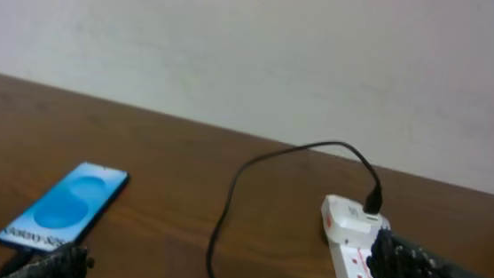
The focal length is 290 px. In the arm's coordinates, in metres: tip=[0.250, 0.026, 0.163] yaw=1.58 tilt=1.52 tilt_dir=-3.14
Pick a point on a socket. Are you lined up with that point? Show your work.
Socket: pixel (355, 258)
Going straight down, the gripper lands: below the picture
Gap right in the picture ~ 0.180 m
Gap up in the picture ~ 0.168 m
Picture right, in the arm's axes = (cos(yaw), sin(yaw)) = (cos(1.58), sin(1.58)) = (-0.009, 1.000)
Picture up, in the arm's axes = (-sin(yaw), cos(yaw)) = (-1.000, -0.009)
Move = gap right * picture right + gap up * picture up = 0.180 * (-0.009, 1.000) + 0.168 * (-1.000, -0.009) = (-0.170, 0.178) m
New position = tip + move = (0.250, 0.026) + (-0.170, 0.178) = (0.080, 0.204) m
Distance to move = sqrt((-0.170)**2 + 0.178**2) = 0.246 m
Lined up (within 0.02 m)? 0.246 >= 0.02, so no
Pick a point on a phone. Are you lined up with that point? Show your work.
Phone: pixel (66, 206)
Going straight down, the gripper lands: below the picture
Gap right in the picture ~ -0.156 m
Gap up in the picture ~ 0.203 m
Picture right, in the arm's axes = (cos(yaw), sin(yaw)) = (cos(1.58), sin(1.58)) = (-0.009, 1.000)
Picture up, in the arm's axes = (-sin(yaw), cos(yaw)) = (-1.000, -0.009)
Move = gap right * picture right + gap up * picture up = -0.156 * (-0.009, 1.000) + 0.203 * (-1.000, -0.009) = (-0.202, -0.158) m
New position = tip + move = (0.250, 0.026) + (-0.202, -0.158) = (0.048, -0.132) m
Distance to move = sqrt((-0.202)**2 + (-0.158)**2) = 0.256 m
Lined up (within 0.02 m)? 0.256 >= 0.02, so no
